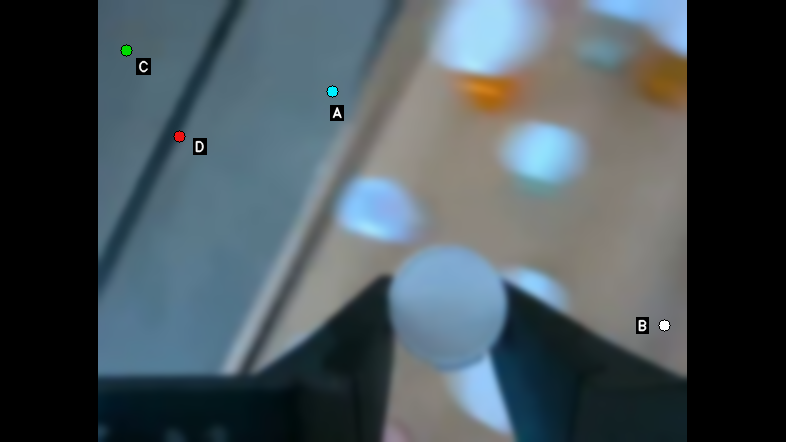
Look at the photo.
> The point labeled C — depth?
146.0 centimetres
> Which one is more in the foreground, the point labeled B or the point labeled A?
the point labeled B
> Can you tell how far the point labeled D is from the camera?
131.9 centimetres
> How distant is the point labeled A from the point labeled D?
55.4 centimetres
